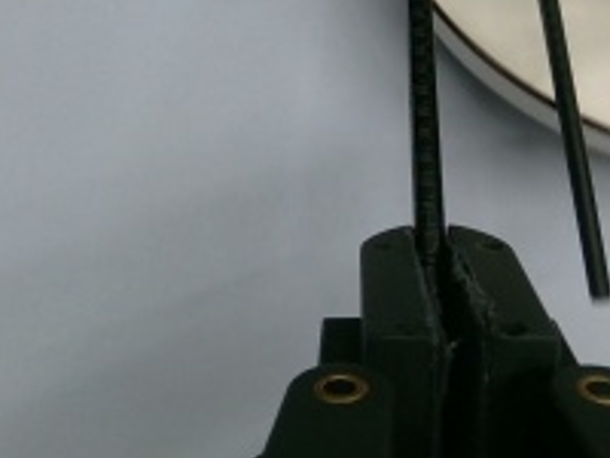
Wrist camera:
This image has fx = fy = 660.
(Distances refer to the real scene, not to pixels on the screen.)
Q1. Length of the straight line joining the point at x=483, y=273 and the point at x=147, y=96?
A1. 5.5 inches

Q2. Out of the point at x=581, y=325 and the point at x=53, y=59, which one is the farther away?
A2. The point at x=53, y=59

Q3. What's the as-the-crow-flies distance from the point at x=53, y=59 to the point at x=309, y=258?
A3. 3.9 inches

Q4. Distance from camera: which is greater, the point at x=147, y=96 or the point at x=483, y=273?
A4. The point at x=147, y=96

Q5. Which of the two, the point at x=41, y=13 or the point at x=309, y=258, is further from the camera?
A5. The point at x=41, y=13

Q6. What's the depth to the point at x=361, y=105?
A6. 7.8 inches

